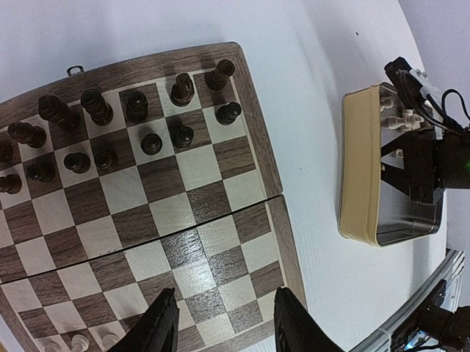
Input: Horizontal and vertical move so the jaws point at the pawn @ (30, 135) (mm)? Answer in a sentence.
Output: The lateral and vertical move bringing the gripper in line with the pawn @ (30, 135) is 133 millimeters left and 54 millimeters up.
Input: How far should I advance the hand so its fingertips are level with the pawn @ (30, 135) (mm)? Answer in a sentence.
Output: The along-axis distance from the fingertips to the pawn @ (30, 135) works out to 67 millimeters.
